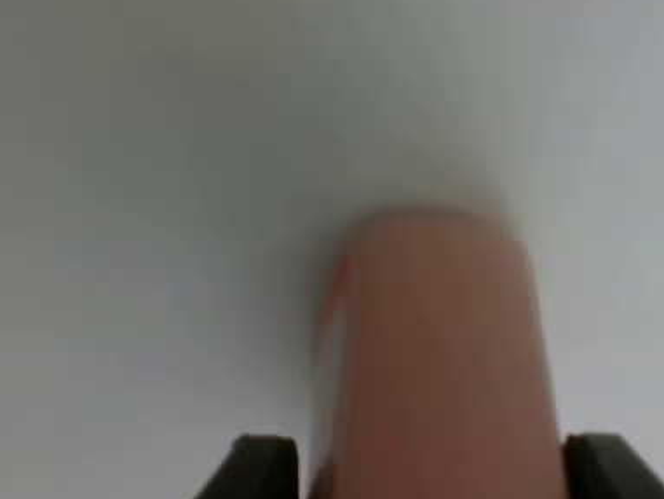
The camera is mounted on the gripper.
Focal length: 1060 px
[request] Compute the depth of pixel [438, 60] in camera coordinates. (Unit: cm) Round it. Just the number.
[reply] 13
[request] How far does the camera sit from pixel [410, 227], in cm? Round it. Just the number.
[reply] 14
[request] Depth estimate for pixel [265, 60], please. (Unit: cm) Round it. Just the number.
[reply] 14
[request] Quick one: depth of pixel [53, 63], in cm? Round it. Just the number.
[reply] 14
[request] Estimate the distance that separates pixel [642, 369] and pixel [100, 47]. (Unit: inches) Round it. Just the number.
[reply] 3
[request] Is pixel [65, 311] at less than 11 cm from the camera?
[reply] no
